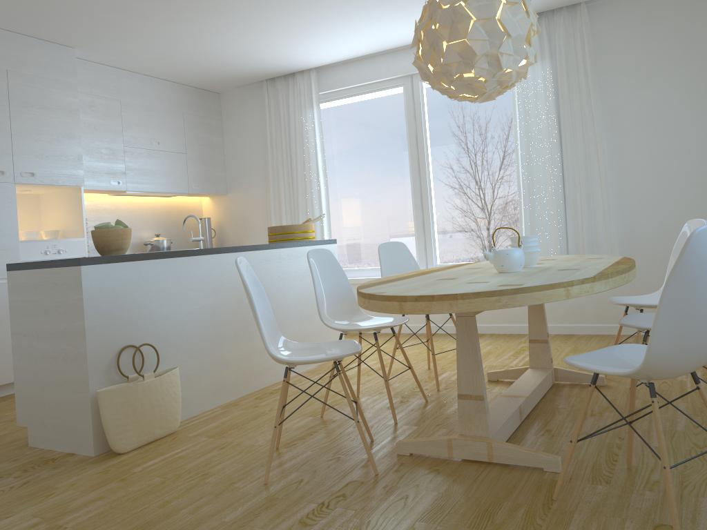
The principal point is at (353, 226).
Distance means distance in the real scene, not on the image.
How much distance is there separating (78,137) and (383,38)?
9.00 feet

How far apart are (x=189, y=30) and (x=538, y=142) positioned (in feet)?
9.85

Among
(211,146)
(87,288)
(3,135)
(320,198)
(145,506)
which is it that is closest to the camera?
(145,506)

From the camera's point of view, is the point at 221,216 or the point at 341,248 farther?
the point at 221,216

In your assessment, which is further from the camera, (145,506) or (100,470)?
(100,470)

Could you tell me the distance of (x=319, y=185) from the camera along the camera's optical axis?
6.21 meters

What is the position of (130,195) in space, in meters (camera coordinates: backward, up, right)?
(-6.05, 0.31, -2.21)

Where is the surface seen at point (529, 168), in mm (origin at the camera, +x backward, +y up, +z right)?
(-5230, 500, 1504)

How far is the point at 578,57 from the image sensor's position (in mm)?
5006

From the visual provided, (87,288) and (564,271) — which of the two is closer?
(564,271)

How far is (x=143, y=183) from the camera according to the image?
5870mm

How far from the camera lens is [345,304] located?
3541mm

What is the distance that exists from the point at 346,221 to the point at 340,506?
4.24 m

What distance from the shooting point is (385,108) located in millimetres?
6025

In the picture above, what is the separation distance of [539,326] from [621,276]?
1.12 meters

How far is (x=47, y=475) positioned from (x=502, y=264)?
7.33ft

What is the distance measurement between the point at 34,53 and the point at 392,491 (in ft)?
14.2

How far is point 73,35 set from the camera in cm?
480

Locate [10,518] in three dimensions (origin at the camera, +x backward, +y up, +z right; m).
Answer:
(-2.27, -1.09, -1.27)

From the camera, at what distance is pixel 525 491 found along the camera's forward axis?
2.16 metres

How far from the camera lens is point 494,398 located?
3.37 m

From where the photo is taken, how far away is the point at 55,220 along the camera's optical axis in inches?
206

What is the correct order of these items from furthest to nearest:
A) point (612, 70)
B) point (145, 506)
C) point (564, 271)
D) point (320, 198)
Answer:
point (320, 198)
point (612, 70)
point (564, 271)
point (145, 506)
